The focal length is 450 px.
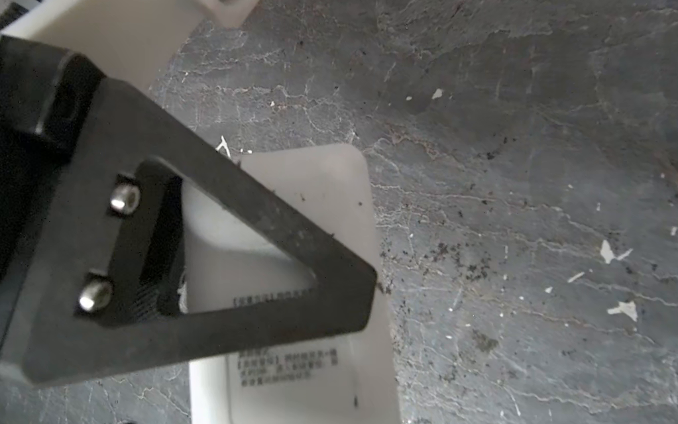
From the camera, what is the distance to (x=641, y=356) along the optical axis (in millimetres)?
204

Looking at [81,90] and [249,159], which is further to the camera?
[249,159]

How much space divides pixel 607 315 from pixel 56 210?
0.222 meters

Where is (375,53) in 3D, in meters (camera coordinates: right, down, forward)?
(0.021, -0.091, 0.269)

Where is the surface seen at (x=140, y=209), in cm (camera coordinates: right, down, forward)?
(-4.9, -0.1, 10.7)

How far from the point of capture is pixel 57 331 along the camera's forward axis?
0.308ft

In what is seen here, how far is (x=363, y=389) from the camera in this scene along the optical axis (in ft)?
0.370

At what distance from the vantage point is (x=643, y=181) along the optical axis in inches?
8.15

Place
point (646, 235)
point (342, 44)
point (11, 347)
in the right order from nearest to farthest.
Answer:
point (11, 347)
point (646, 235)
point (342, 44)

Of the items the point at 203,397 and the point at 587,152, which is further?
the point at 587,152

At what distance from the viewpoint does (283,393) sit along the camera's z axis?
0.112 m

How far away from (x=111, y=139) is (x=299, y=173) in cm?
4.8

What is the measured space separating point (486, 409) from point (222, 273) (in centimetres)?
17.3

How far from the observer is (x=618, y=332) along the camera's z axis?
208 mm

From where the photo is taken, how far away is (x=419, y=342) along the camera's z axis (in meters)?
0.246

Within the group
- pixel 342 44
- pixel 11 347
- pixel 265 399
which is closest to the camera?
pixel 11 347

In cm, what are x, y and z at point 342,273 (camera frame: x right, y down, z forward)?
(0.1, 1.4, 11.0)

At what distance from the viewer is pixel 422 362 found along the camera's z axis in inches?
9.64

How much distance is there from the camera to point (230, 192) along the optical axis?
10.7cm

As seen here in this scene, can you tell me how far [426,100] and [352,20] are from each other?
2.86 inches

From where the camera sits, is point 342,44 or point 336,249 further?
point 342,44

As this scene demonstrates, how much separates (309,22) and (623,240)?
8.51 inches

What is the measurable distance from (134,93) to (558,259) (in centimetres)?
20.0
